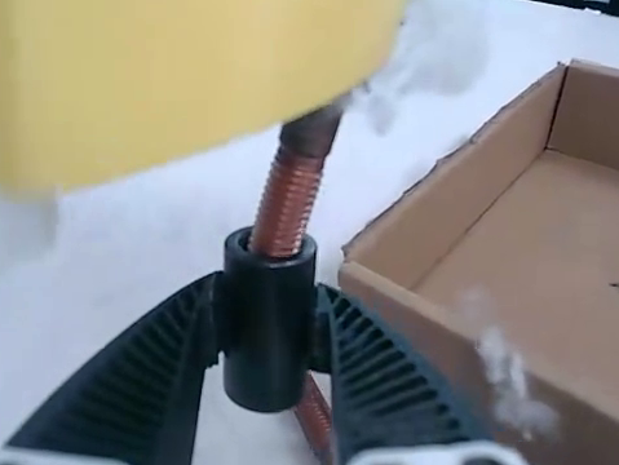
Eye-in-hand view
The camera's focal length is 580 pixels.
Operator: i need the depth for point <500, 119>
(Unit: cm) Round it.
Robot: 21
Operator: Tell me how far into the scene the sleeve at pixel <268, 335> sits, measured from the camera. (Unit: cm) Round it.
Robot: 12
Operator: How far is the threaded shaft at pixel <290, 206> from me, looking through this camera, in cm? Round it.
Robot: 10
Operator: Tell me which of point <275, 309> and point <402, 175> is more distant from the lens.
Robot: point <402, 175>
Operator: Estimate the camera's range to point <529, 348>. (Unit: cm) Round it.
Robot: 19
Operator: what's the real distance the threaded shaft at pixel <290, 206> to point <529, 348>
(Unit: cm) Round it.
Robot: 12
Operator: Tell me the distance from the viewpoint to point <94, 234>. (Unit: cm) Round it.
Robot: 24
